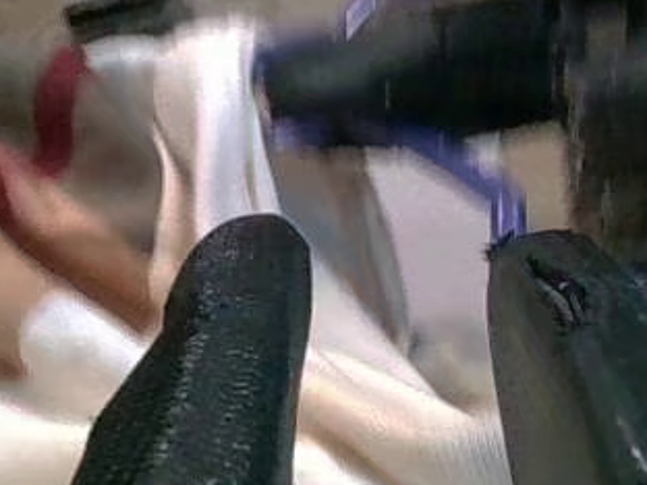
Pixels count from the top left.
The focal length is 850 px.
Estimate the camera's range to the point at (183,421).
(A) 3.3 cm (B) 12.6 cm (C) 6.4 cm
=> C
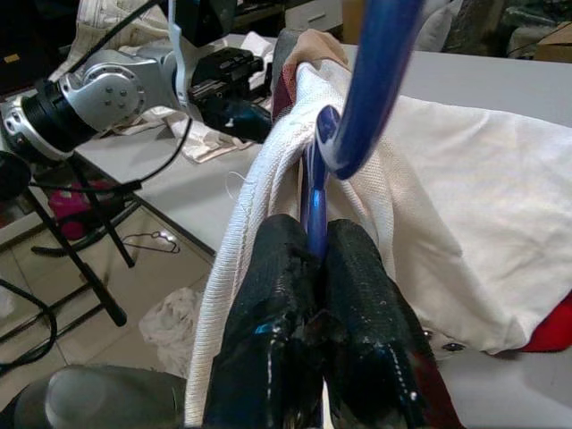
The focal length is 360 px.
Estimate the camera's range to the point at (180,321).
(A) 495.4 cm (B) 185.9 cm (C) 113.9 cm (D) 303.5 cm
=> C
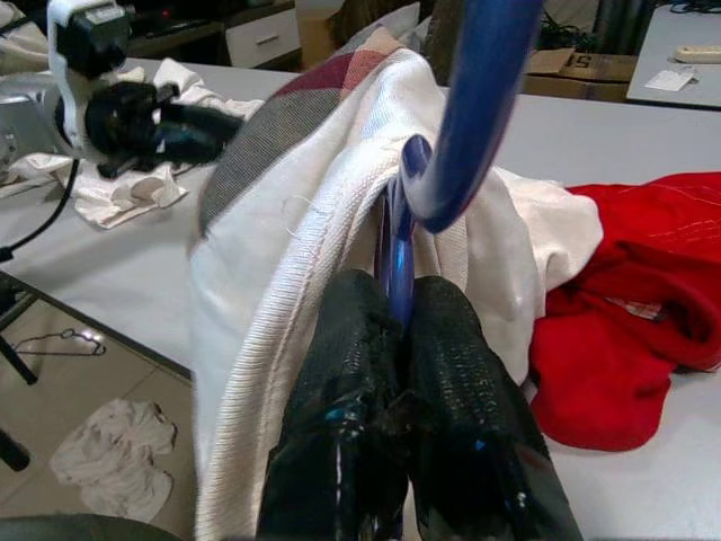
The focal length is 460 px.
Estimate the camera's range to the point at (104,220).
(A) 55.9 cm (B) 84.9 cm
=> A
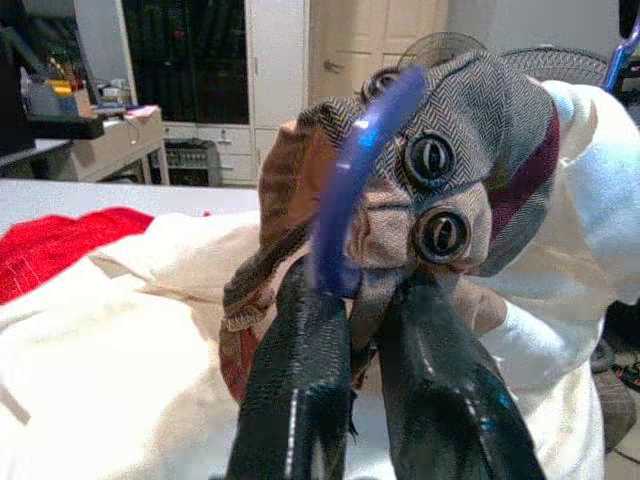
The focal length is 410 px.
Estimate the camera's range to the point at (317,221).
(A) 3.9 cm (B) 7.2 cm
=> B
